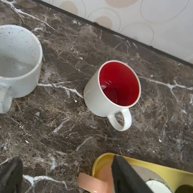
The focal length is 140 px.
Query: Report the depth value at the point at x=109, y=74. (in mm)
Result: Around 296 mm.
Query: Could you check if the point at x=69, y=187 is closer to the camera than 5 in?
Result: No.
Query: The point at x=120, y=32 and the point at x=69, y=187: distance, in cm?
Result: Around 41.1 cm.
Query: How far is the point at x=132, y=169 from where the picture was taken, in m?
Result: Around 0.089 m.
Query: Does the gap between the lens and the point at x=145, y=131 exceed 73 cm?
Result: No.
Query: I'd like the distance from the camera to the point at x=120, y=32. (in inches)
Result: Around 18.1 in.
